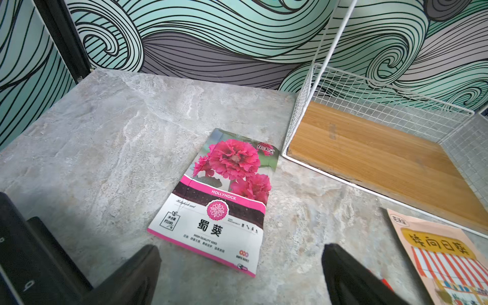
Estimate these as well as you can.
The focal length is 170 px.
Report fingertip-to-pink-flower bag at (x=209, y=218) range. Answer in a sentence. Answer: The pink-flower bag sits 9.8 cm from the gripper's fingertips.
